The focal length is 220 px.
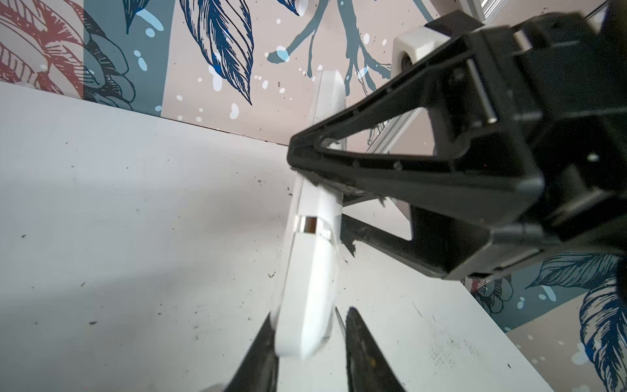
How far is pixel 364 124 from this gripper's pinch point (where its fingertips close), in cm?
8.2

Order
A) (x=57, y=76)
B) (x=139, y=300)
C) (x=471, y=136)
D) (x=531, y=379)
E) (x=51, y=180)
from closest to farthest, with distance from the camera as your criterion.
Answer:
1. (x=471, y=136)
2. (x=139, y=300)
3. (x=51, y=180)
4. (x=57, y=76)
5. (x=531, y=379)

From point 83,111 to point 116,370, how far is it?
26.9cm

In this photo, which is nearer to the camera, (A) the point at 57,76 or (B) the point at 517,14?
(A) the point at 57,76

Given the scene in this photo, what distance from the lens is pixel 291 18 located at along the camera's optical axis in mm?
370

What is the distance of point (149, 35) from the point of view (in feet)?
0.976

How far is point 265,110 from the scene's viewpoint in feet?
1.486

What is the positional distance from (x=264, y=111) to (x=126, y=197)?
299mm

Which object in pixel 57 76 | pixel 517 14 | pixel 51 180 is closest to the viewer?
pixel 51 180

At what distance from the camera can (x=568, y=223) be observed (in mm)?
67

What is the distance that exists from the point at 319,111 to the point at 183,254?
0.181 meters

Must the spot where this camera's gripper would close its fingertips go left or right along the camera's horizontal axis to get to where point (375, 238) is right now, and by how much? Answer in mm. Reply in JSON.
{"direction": "right", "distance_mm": 39}

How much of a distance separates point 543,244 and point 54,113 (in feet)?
1.313

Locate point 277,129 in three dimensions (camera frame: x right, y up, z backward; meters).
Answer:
(-0.079, 0.129, -0.495)

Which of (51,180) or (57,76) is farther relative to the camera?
(57,76)

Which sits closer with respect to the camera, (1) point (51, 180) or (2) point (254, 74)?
(1) point (51, 180)

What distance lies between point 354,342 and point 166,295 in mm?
168

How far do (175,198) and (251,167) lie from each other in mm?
136

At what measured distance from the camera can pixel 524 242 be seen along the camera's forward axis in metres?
0.073

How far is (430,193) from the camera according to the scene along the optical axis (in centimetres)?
6.8

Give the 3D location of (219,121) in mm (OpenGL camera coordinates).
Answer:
(-174, 123, -414)

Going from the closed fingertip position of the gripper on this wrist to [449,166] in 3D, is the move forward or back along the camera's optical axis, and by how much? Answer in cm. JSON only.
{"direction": "back", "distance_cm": 2.9}

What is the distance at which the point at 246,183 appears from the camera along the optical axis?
0.328 metres

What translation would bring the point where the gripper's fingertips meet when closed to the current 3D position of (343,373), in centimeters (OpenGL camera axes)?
(3.0, -10.9, -11.3)

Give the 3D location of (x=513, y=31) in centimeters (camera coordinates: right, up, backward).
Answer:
(7.0, 5.2, -7.7)

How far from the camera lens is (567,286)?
0.416 meters

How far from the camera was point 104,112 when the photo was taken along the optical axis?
0.273 m
